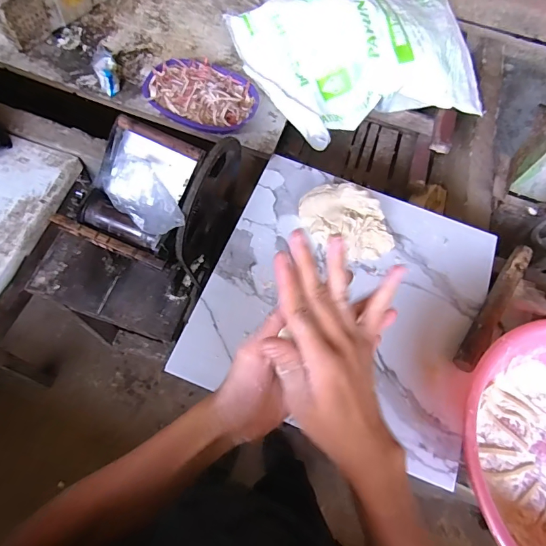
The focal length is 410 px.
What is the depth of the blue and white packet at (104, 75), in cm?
114.1
